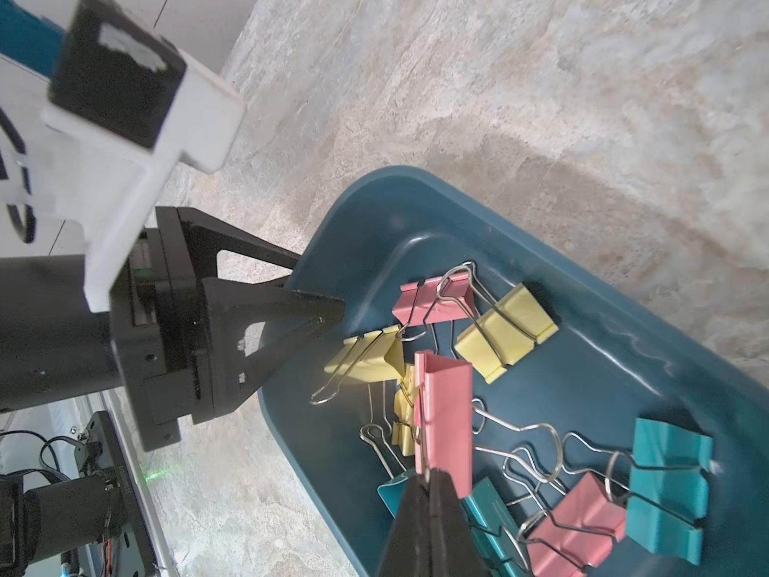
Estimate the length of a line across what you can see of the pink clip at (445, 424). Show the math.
True size ~ 2.2 cm
Opposite edges: (415, 424), (471, 424)
Apparent size = 471 - 415 = 56 px
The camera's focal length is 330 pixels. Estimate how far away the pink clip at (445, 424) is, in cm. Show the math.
Depth = focal length * true size / apparent size = 330 * 2.2 / 56 = 13.0 cm
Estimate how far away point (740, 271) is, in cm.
15.9
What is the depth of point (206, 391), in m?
0.160
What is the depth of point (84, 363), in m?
0.141
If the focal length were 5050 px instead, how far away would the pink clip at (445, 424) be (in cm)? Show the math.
Depth = focal length * true size / apparent size = 5050 * 2.2 / 56 = 198.4 cm
